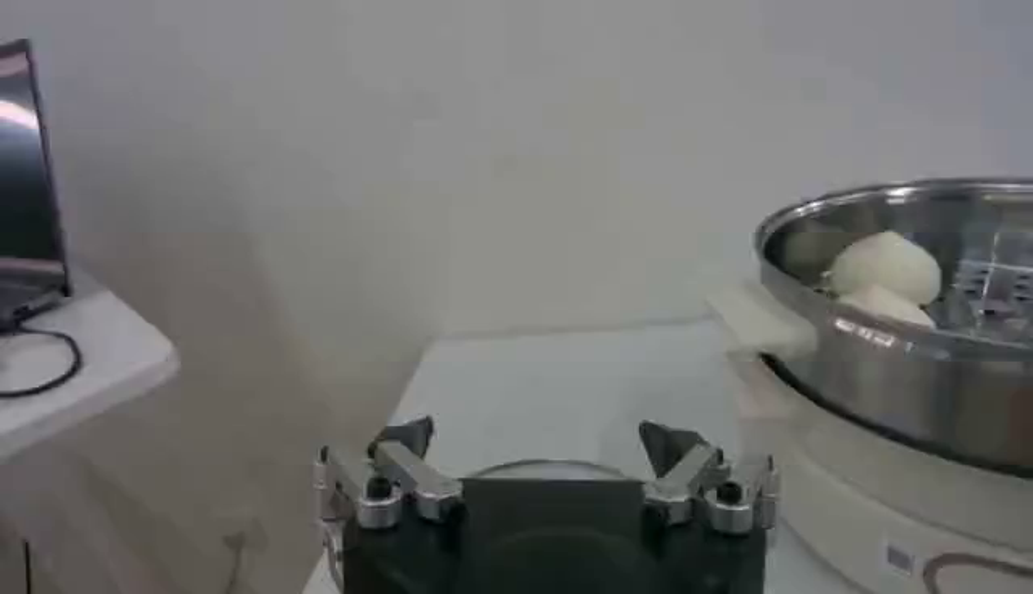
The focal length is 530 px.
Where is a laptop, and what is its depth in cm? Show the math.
Pixel: (34, 265)
Opposite edges: (35, 79), (35, 313)
Size in the image = 313 - 79 = 234 px
Physical size ≈ 23.8 cm
Depth = focal length * physical size / size in the image = 530 * 23.8 / 234 = 53.9 cm
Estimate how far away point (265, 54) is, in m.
0.675
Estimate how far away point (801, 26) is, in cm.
57.7
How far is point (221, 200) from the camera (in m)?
0.770
